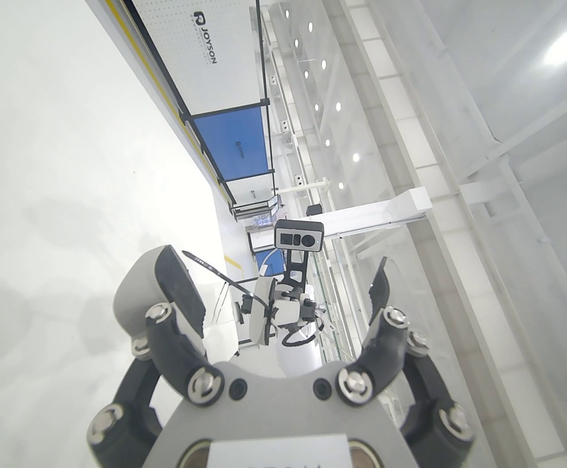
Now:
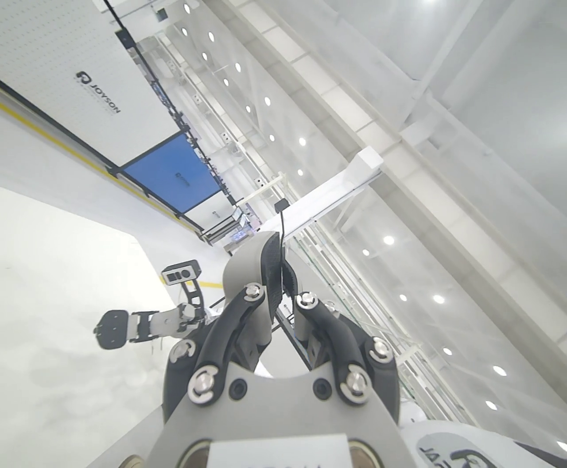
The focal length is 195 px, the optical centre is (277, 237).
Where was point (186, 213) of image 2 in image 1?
[228, 182]
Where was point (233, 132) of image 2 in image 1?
[293, 124]
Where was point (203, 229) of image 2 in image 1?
[236, 203]
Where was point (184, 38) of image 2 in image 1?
[284, 19]
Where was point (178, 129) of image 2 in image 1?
[258, 100]
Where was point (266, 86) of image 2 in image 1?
[343, 92]
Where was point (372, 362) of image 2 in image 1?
on the gripper
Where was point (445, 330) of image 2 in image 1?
hidden
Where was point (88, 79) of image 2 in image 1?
[202, 22]
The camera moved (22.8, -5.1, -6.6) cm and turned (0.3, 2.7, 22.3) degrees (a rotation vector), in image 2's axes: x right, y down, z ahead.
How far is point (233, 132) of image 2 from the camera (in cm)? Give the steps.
Same point in image 1: (293, 124)
Lens distortion: small
With the camera's turn undone = (293, 124) rotated by (-0.3, -2.7, -22.3) degrees = (240, 129)
Disparity in x = 240 - 233 = 7 px, too small to triangulate
Estimated depth ≈ 506.3 cm
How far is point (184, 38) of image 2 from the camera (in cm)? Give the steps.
Same point in image 1: (284, 19)
Lens distortion: small
With the camera's turn undone = (284, 19) rotated by (-0.3, -2.7, -22.3) degrees = (192, 35)
Disparity in x = 192 - 184 = 8 px, too small to triangulate
Estimated depth ≈ 473.8 cm
